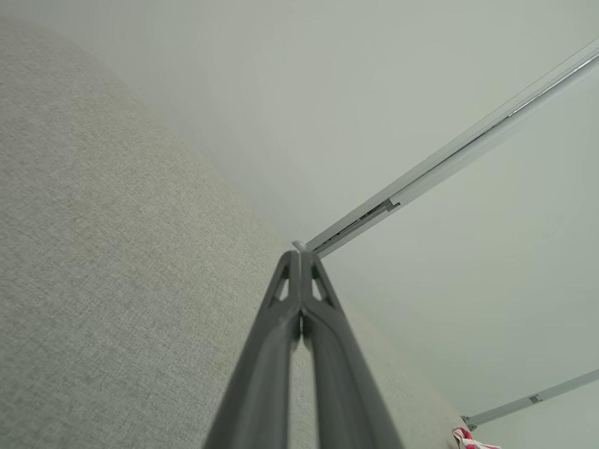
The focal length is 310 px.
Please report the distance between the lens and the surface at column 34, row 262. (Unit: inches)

6.4 inches

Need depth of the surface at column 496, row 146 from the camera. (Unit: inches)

27.4 inches

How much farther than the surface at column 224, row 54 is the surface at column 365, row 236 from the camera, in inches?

6.5 inches

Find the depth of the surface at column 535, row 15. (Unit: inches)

22.9 inches

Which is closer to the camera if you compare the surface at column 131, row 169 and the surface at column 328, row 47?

The surface at column 131, row 169

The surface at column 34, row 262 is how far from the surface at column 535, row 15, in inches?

33.6 inches

